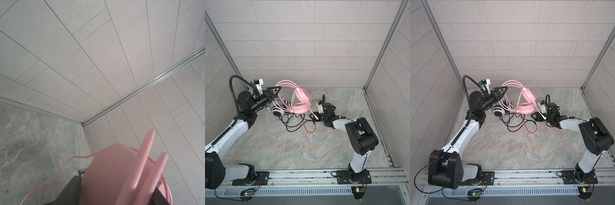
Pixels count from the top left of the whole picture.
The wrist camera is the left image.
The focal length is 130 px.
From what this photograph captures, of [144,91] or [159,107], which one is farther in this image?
[144,91]

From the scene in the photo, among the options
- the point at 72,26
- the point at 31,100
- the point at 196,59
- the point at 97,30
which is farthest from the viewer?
the point at 196,59

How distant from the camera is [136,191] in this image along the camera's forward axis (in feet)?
0.220

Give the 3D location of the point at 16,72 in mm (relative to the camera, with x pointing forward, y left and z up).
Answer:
(458, 284, 92)

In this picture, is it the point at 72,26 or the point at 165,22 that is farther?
the point at 165,22

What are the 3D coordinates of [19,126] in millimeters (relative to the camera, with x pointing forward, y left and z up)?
(485, 297, -82)

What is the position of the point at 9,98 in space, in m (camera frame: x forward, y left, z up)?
(0.527, 0.357, 0.014)

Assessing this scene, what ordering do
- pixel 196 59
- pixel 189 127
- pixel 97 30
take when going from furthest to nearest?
pixel 196 59 → pixel 189 127 → pixel 97 30

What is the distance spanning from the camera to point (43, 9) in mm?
346

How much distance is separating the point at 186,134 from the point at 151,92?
0.314 meters

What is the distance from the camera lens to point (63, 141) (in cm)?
65.1

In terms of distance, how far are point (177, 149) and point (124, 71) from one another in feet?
1.687

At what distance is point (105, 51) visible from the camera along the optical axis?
52.4cm

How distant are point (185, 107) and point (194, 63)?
0.276 meters

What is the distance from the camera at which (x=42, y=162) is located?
49.1cm

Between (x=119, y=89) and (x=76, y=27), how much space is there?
46.0 cm

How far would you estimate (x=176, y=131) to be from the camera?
2.398ft

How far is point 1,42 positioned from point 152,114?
77.1cm

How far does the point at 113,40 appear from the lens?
0.495 m

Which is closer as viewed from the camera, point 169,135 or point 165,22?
point 165,22

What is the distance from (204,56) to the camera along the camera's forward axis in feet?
2.536

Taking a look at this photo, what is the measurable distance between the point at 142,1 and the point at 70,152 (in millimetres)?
656

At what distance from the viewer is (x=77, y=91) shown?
671mm
